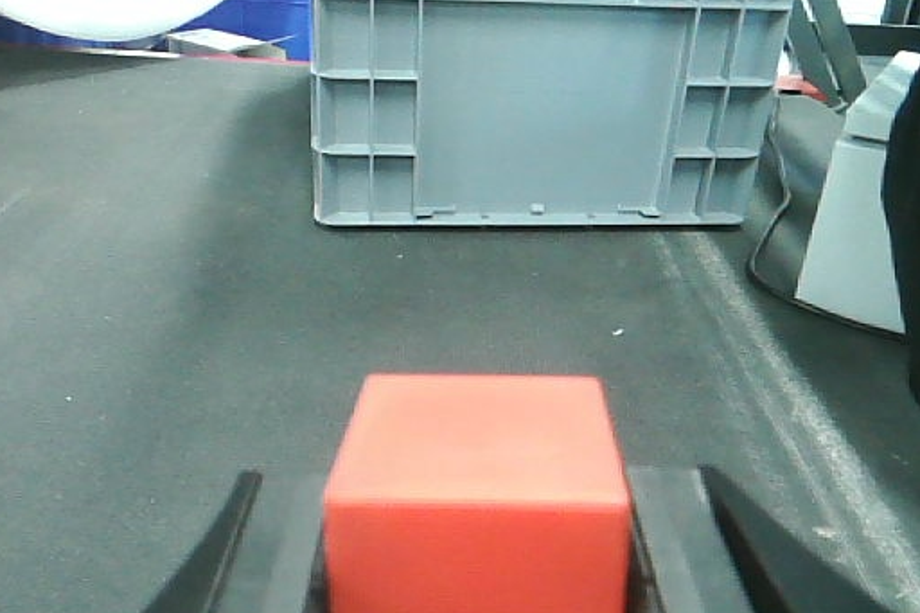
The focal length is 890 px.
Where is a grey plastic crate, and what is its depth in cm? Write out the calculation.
Pixel: (539, 56)
Edge pixels: (314, 88), (769, 96)
Apparent size = √((769 - 314)² + (96 - 88)²) = 455 px
Physical size ≈ 38.5 cm
Depth = focal length · physical size / apparent size = 890 · 38.5 / 455 = 75.3 cm
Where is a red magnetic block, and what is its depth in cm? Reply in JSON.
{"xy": [477, 552], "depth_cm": 9.3}
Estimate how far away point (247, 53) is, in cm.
143.2
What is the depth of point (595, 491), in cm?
9.4
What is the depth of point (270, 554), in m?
0.09
